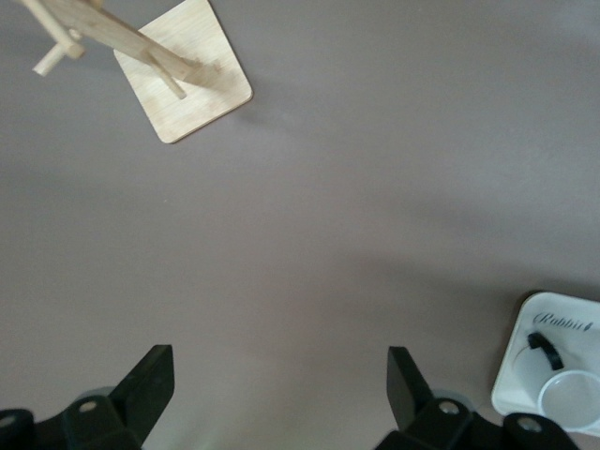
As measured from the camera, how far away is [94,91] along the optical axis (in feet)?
1.83

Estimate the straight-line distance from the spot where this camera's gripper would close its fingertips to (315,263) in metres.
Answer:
0.42

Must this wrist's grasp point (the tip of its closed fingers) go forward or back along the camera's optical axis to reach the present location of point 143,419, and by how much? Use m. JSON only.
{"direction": "back", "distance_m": 0.039}

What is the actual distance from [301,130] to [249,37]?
0.502 ft

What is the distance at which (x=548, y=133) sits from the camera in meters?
0.52

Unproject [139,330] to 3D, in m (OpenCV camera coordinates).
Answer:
(-0.287, 0.178, 0.634)

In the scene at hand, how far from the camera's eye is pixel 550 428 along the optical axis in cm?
9.4

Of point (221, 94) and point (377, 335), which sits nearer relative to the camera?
point (221, 94)

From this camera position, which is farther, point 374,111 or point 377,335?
point 377,335

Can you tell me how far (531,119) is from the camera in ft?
1.69

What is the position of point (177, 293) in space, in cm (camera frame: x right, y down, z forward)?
(-21.2, 11.0, 61.4)

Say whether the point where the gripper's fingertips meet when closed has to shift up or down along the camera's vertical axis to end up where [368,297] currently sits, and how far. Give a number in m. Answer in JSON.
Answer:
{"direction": "down", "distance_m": 0.049}

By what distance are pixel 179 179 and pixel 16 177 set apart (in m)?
0.28

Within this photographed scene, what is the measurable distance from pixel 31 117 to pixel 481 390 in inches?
33.84

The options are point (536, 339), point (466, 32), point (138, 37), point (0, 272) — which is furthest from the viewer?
point (0, 272)

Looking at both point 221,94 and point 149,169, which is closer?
point 221,94

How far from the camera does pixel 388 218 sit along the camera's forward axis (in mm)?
560

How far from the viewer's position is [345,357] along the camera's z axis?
2.005 ft

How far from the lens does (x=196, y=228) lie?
588 millimetres

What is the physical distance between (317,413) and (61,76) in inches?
27.36

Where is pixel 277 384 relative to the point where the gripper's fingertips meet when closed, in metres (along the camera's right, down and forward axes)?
(-0.035, 0.210, 0.468)

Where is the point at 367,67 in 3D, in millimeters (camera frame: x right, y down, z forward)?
(93, -233, 520)

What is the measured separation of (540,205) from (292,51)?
0.43m

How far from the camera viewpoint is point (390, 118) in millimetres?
531

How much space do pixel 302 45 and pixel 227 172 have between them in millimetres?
217

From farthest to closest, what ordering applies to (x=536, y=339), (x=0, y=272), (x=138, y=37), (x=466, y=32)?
(x=0, y=272) > (x=536, y=339) > (x=466, y=32) > (x=138, y=37)

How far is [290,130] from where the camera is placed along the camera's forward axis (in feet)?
1.79
